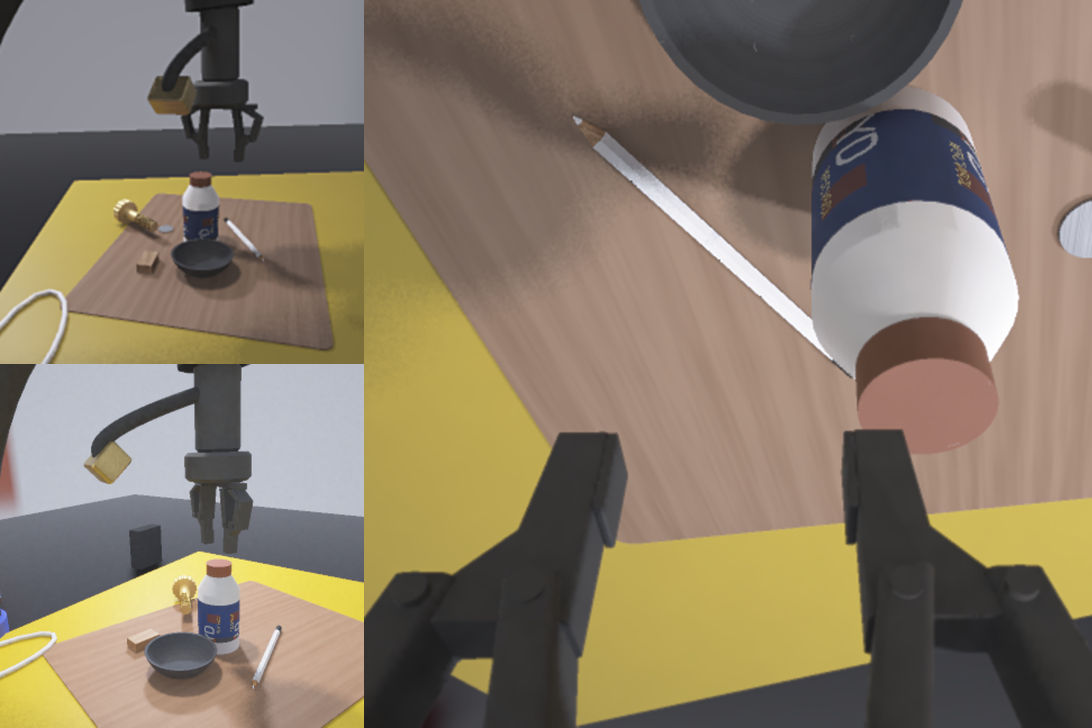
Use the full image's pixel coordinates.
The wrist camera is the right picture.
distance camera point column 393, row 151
25.0 centimeters, roughly.

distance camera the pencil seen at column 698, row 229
25.2 centimeters, roughly.

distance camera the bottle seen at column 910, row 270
16.4 centimeters, roughly.

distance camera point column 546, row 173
25.0 centimeters, roughly.

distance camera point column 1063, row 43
20.5 centimeters, roughly.

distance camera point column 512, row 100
23.4 centimeters, roughly.

